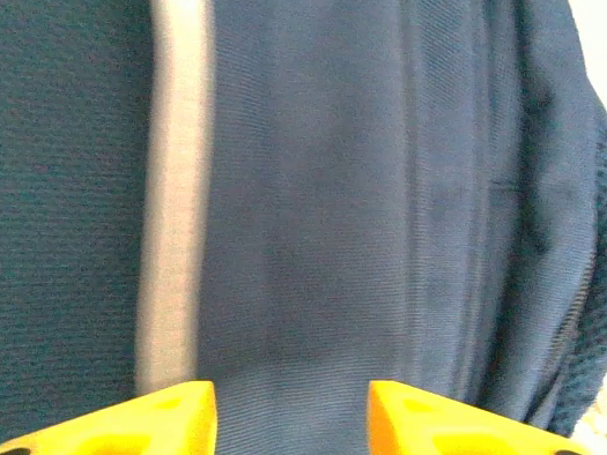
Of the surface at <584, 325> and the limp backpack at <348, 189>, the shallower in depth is the limp backpack at <348, 189>.
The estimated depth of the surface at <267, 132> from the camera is 9.7 cm.
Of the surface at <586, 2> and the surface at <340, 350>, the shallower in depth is the surface at <340, 350>.
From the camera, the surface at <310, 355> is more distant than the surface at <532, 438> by 3.3 cm.
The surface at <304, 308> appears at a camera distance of 10.2 cm.
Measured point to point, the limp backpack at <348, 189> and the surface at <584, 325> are 9.2 cm apart.
